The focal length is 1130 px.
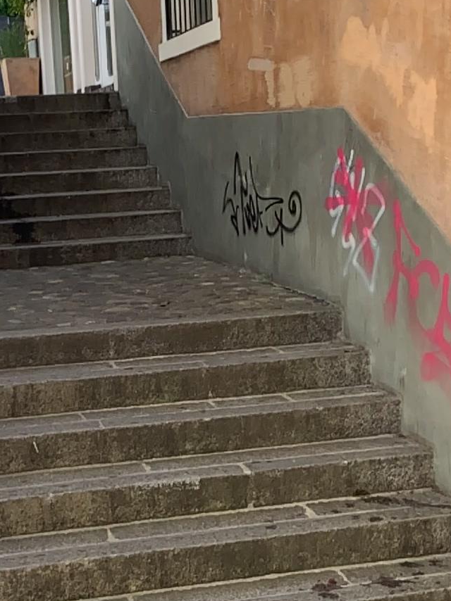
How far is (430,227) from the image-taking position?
4746mm

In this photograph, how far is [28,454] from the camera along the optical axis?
4.66 metres

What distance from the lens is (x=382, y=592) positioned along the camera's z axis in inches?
166

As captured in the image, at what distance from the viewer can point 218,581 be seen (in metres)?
4.22

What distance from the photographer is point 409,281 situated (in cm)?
498

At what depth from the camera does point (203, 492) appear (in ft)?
15.1

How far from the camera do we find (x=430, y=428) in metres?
4.90
